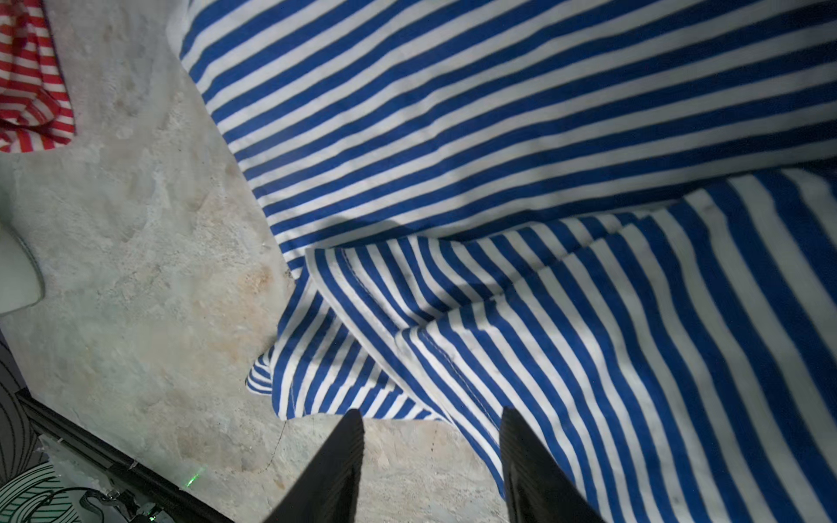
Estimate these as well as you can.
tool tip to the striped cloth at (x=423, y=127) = 4.1in
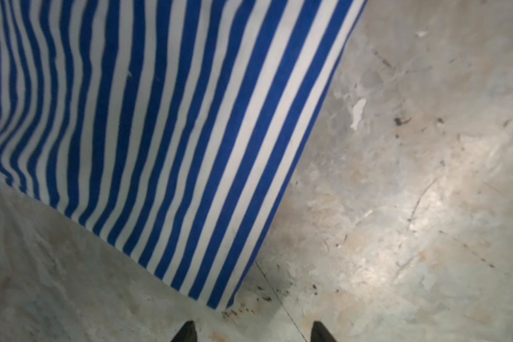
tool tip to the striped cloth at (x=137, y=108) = 4.3in
